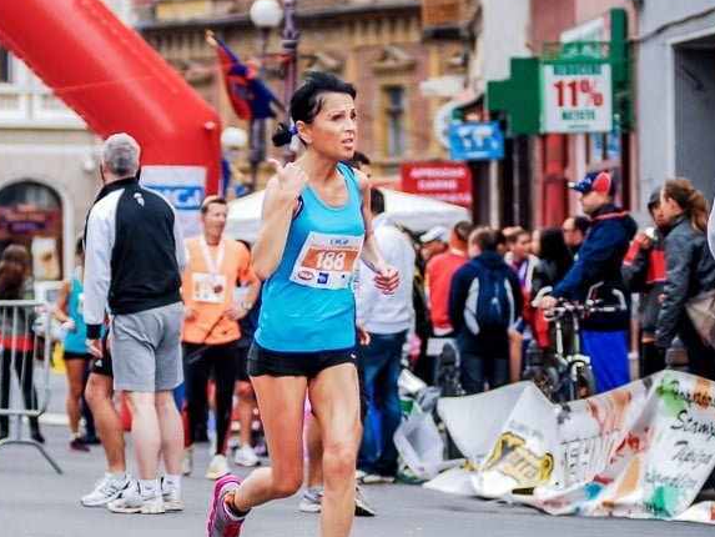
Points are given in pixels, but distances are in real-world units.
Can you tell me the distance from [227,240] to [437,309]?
11.4ft

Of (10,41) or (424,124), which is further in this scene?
(424,124)

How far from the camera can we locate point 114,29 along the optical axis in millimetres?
21474

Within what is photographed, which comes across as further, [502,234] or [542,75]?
[542,75]

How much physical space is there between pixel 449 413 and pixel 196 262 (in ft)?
7.19

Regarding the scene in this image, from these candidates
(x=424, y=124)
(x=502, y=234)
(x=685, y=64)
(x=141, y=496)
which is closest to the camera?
(x=141, y=496)

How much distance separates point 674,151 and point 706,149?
11.8 inches

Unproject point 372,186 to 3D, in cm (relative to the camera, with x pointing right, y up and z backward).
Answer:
(9, 47, -1369)

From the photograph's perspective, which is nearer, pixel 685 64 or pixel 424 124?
pixel 685 64

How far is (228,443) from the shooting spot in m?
18.7

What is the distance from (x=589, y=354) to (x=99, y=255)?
4381mm

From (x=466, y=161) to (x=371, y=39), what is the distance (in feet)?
124

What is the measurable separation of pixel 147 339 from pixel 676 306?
3025mm

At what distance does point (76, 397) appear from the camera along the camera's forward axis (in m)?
20.1

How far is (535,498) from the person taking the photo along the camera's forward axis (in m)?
13.8

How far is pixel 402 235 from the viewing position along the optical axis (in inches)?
597

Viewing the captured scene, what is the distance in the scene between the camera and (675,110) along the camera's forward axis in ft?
74.1

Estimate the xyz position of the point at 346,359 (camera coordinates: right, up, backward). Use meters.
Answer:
(-0.04, -0.31, -8.24)

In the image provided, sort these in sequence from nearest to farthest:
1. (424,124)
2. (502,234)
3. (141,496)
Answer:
(141,496)
(502,234)
(424,124)

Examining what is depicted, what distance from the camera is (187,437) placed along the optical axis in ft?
54.1

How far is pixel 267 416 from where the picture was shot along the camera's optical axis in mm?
8239

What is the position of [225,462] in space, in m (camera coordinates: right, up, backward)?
(-0.88, -1.30, -15.98)

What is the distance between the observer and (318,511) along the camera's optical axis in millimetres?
12981
